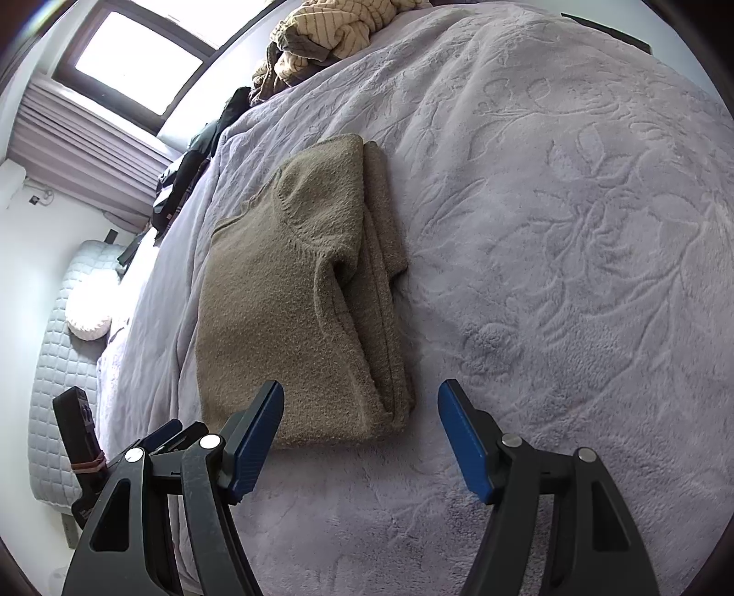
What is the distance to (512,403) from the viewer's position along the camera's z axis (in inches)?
3.87

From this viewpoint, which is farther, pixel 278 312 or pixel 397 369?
pixel 278 312

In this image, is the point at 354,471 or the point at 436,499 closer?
the point at 436,499

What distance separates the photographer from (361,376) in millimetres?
135

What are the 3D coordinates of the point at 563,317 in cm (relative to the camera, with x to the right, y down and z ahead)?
(8.3, 0.1, 9.3)

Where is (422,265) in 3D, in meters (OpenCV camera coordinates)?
(0.036, -0.028, 0.158)

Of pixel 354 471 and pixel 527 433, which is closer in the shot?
pixel 527 433

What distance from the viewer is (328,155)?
21.0cm

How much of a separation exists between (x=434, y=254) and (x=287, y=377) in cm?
11.8

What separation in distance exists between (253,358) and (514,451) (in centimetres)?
17.9

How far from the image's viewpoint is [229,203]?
40.3 centimetres

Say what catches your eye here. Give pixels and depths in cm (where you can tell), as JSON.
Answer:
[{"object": "quilted mattress", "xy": [60, 366]}, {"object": "sweater", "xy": [293, 293], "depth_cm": 18.1}, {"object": "window", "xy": [137, 60]}]

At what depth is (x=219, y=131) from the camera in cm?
72.4

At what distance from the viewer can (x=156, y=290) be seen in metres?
0.541

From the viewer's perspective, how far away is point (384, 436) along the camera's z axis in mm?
126

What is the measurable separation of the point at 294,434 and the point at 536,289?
0.151 m

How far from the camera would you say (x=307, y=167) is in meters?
0.213

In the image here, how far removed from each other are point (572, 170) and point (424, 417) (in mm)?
149
